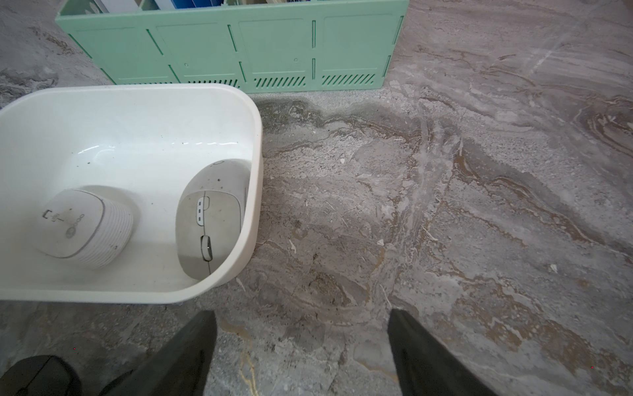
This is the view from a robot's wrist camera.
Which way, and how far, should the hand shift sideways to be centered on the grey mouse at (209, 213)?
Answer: 3.2 in to the left
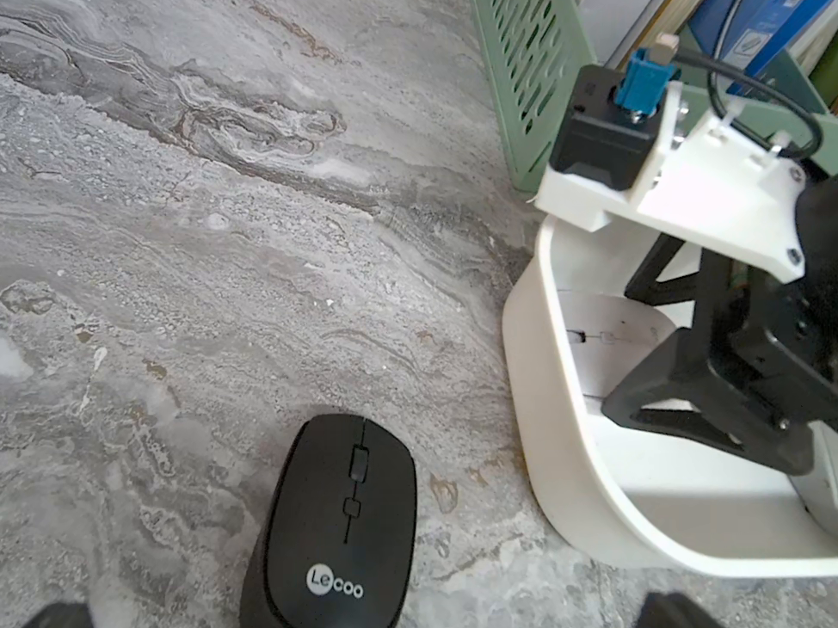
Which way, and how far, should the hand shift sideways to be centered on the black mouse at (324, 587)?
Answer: 0.5 in to the left
